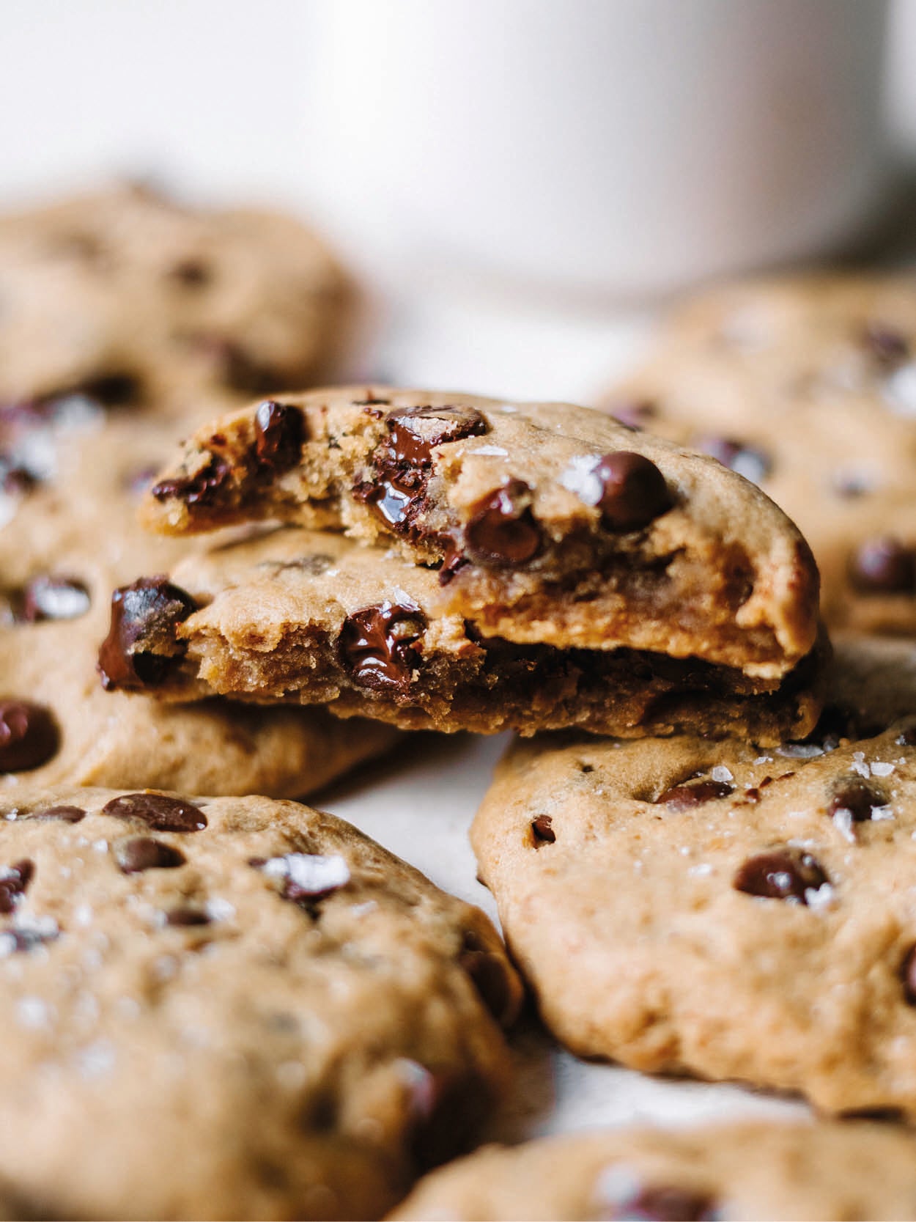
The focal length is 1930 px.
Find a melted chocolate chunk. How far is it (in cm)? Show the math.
Pixel: (412, 461)
Edge pixels: (377, 514), (448, 406)
Apparent span = √((448 − 377)² + (514 − 406)²) = 129 px
Actual span ≈ 1.3 cm
Distance from the camera = focal length × actual span ÷ apparent span = 1930 × 1.3 ÷ 129 = 19.4 cm
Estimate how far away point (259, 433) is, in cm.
19.9
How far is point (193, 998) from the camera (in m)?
0.17
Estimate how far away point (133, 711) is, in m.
0.20
